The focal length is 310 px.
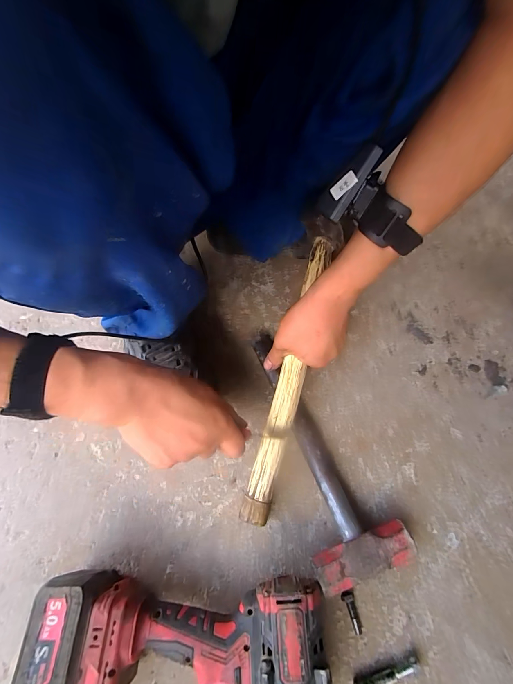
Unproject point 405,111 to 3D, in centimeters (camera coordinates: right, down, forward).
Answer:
(12.3, -18.7, 26.4)

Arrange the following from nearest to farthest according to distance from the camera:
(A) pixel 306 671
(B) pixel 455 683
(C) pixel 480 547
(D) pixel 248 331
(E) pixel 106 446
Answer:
(A) pixel 306 671 < (B) pixel 455 683 < (C) pixel 480 547 < (E) pixel 106 446 < (D) pixel 248 331

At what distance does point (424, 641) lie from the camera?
28.0 cm

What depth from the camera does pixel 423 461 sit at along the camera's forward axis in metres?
0.369

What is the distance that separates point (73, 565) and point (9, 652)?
8.9cm

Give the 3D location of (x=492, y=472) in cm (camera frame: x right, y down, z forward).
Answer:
(29.3, 16.3, 35.7)

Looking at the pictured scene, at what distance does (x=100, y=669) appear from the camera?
0.791 ft

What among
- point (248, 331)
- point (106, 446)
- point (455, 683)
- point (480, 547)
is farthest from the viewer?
point (248, 331)

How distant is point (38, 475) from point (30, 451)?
0.038 m

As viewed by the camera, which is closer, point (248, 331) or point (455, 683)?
point (455, 683)

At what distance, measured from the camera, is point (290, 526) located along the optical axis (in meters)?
0.344

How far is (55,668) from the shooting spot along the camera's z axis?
0.778ft

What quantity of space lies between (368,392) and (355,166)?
0.909 feet

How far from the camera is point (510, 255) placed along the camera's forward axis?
0.526m

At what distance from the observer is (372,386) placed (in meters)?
0.426

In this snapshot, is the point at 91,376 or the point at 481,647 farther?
the point at 481,647

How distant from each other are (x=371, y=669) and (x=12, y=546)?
0.419m

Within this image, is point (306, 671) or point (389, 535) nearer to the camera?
point (306, 671)

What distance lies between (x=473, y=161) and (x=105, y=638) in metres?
0.491

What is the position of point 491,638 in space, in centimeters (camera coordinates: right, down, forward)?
(23.7, 30.0, 27.7)

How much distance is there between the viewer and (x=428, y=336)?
0.464 m

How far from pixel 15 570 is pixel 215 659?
25.5 cm

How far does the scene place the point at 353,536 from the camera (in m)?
0.309
